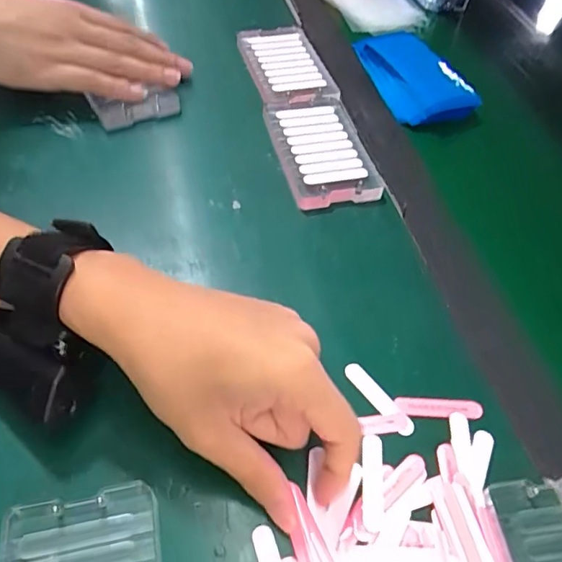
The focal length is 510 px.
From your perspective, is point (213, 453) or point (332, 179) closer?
point (213, 453)

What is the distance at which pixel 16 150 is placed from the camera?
1.346 feet

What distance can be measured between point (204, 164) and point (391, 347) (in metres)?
0.209

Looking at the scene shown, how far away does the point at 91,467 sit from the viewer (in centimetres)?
25.6

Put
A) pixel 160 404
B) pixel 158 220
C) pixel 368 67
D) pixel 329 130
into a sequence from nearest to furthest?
1. pixel 160 404
2. pixel 158 220
3. pixel 329 130
4. pixel 368 67

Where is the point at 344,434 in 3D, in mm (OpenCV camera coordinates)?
(29, 71, 232)

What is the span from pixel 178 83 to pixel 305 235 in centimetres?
19.5

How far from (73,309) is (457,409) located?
214 millimetres

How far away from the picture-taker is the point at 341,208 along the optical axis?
39.5 cm

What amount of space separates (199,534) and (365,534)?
0.263 ft

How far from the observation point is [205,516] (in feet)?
0.812

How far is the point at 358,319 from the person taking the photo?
0.331 metres

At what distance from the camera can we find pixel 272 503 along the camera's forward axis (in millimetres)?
241

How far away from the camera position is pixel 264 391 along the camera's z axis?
0.220m

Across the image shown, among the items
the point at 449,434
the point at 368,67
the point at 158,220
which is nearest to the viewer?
the point at 449,434

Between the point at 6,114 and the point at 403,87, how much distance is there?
350mm

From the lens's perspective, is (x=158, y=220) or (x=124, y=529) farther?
(x=158, y=220)

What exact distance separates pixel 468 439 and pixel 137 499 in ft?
0.591

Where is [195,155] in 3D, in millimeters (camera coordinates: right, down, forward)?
(-70, -102, 418)

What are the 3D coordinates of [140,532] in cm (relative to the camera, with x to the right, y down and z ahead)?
(-6.5, 11.6, 23.2)

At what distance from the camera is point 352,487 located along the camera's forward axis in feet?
0.858

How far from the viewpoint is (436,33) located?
2.232 ft

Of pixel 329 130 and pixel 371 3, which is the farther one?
pixel 371 3
